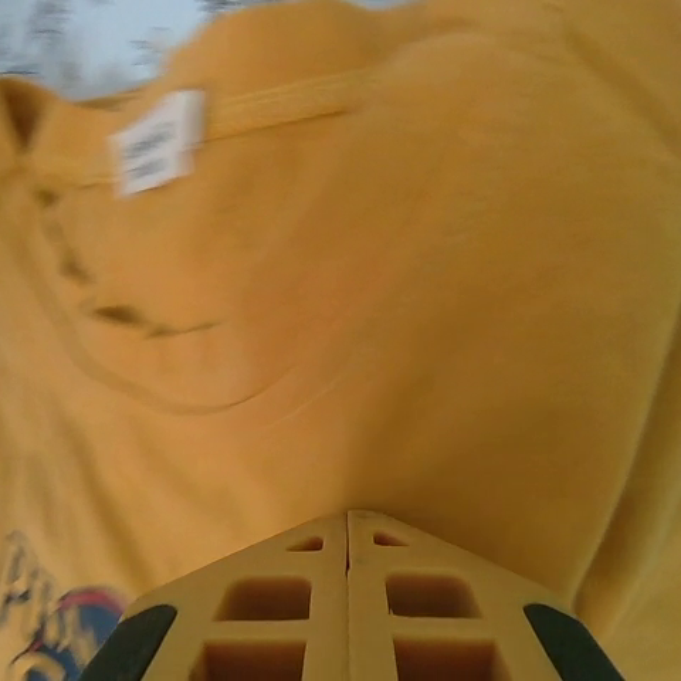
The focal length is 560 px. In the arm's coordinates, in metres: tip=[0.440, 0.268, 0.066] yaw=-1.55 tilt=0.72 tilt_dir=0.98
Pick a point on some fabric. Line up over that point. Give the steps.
Fabric: at (234, 355)
Where the gripper would land: (369, 530)
Offset right in the image ≈ -0.035 m
Offset up in the image ≈ 0.029 m
Image right, in the arm's axes = (cos(yaw), sin(yaw)) = (cos(-1.55), sin(-1.55)) = (0.021, -1.000)
Image up, in the arm's axes = (-sin(yaw), cos(yaw)) = (1.000, 0.021)
Move = offset right * image right + offset up * image up = -0.035 * (0.021, -1.000) + 0.029 * (1.000, 0.021) = (0.028, 0.036) m
New position = tip + move = (0.440, 0.268) + (0.028, 0.036) = (0.468, 0.304) m
Distance to move = sqrt(0.028^2 + 0.036^2) = 0.046 m
Lined up already (within 0.02 m)? 0.046 >= 0.02, so no
